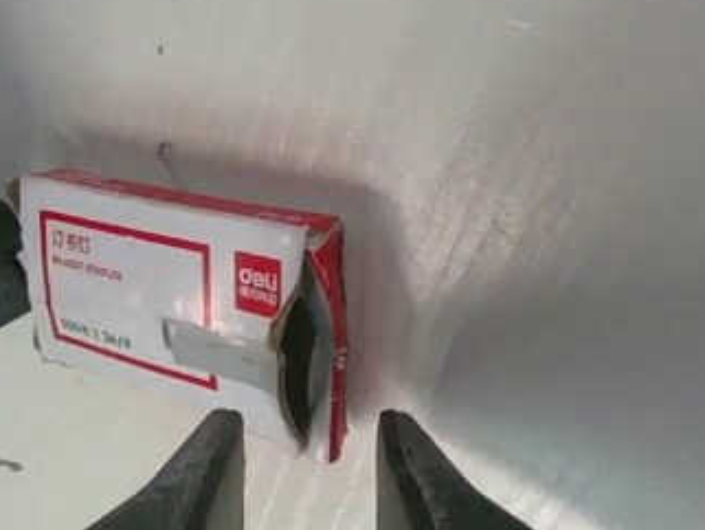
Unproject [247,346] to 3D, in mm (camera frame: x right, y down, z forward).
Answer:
(-17, 13, 154)

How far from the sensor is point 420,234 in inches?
5.70

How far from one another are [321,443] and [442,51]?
0.218ft

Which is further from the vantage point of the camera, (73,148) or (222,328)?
(73,148)

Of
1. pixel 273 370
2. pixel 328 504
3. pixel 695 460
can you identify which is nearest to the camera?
pixel 695 460

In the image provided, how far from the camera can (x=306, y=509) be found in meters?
0.176

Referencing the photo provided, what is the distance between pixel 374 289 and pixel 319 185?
1.9 cm

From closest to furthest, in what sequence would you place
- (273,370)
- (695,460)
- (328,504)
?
(695,460), (273,370), (328,504)

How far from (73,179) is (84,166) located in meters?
0.015

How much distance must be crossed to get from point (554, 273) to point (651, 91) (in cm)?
2.8

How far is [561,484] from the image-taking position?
14.1 centimetres

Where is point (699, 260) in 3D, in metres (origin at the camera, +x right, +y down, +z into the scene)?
(0.044, 0.000, 0.121)

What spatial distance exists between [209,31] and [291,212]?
3.3 cm

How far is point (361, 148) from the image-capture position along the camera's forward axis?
0.483 feet

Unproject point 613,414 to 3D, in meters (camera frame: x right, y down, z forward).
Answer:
(0.037, 0.021, 0.134)

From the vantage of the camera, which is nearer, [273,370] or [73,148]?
[273,370]

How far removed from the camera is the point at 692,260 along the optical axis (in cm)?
12.2

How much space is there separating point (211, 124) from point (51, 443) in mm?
101

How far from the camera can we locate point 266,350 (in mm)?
151

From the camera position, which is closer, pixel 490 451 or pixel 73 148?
pixel 490 451

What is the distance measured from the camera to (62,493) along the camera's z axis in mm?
226

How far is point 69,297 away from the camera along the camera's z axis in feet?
0.574

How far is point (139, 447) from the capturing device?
0.202 meters
